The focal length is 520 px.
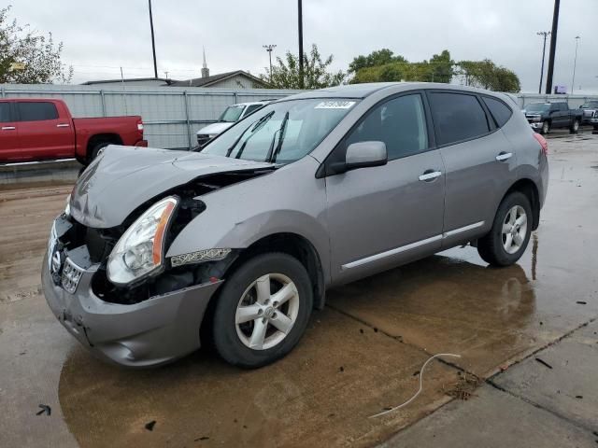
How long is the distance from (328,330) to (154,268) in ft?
4.94

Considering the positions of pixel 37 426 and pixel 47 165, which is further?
pixel 47 165

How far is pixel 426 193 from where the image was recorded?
3.94m

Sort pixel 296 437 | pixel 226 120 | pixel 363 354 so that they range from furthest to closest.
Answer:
pixel 226 120, pixel 363 354, pixel 296 437

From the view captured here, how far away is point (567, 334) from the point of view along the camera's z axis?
3.56 m

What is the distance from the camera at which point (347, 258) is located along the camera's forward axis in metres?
3.55

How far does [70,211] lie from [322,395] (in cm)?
198

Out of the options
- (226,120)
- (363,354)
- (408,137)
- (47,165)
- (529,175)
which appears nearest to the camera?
(363,354)

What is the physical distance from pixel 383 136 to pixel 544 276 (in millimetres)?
2197

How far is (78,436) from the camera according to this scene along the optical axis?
2.60 metres

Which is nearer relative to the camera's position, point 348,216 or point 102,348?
point 102,348

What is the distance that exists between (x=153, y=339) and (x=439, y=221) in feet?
7.93

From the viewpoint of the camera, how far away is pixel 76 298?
2.77m

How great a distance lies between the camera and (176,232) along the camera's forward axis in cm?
276

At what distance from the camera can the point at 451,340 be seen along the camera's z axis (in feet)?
11.5

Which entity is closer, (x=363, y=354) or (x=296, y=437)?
(x=296, y=437)

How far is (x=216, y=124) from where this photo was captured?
51.7 feet

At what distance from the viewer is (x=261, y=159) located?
3680 millimetres

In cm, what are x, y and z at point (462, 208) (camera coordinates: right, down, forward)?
(134, -13, 428)

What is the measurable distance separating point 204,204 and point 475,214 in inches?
100

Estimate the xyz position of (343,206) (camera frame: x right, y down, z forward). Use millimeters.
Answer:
(294, -114, 3434)

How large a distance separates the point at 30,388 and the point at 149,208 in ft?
4.23

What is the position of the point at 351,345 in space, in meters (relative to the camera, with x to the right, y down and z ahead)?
(0.35, 0.82, 3.48)
